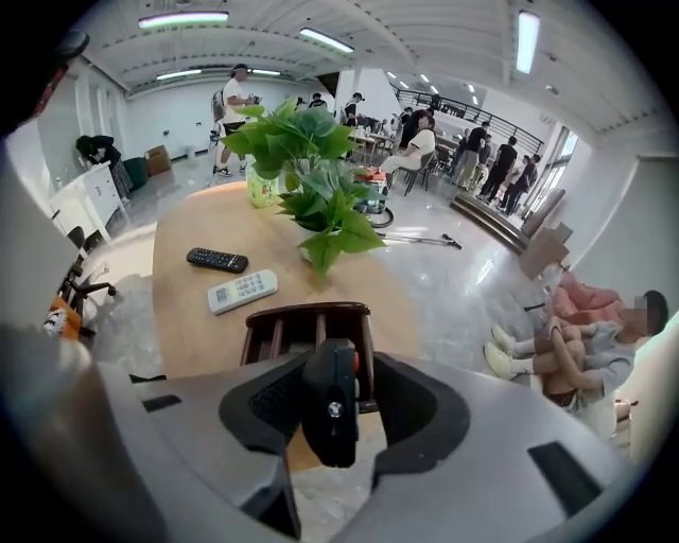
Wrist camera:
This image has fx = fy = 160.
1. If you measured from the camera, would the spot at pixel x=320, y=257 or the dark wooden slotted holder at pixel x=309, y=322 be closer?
dark wooden slotted holder at pixel x=309, y=322
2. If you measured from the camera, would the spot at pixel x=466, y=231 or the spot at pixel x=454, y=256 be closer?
spot at pixel x=454, y=256
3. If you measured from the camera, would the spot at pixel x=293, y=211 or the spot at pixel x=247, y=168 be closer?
spot at pixel x=293, y=211
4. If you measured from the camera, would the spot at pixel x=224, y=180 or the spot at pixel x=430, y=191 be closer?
spot at pixel x=224, y=180
